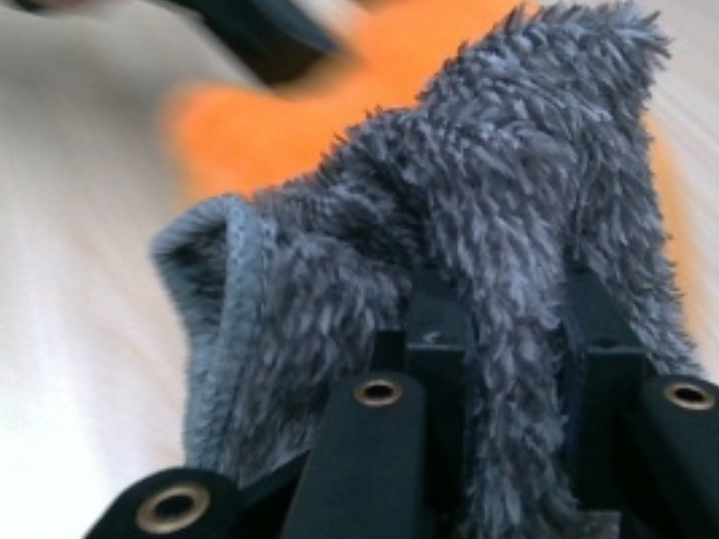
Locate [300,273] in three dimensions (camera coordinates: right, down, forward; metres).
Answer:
(-0.009, 0.001, 0.093)

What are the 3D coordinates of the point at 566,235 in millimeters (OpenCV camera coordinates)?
(33, -5, 90)

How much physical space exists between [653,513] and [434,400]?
0.028 metres

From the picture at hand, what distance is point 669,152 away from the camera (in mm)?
279

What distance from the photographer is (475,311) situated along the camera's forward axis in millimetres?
82

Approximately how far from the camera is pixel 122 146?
0.245 m

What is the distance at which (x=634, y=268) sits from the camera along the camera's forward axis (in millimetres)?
97

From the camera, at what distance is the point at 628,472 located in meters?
0.067

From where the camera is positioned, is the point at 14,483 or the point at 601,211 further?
the point at 14,483

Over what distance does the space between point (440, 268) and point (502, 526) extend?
3.7 cm

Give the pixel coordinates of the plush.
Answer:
(276, 122)

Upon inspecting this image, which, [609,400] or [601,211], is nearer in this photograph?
[609,400]

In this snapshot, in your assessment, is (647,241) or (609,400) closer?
(609,400)

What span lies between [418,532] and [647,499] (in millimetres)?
28

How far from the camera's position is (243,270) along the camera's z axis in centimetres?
9.3

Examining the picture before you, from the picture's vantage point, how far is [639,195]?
0.092 m

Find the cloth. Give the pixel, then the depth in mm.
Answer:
[477,216], 85 mm

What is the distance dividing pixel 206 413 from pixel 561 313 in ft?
0.188

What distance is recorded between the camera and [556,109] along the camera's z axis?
0.287 feet
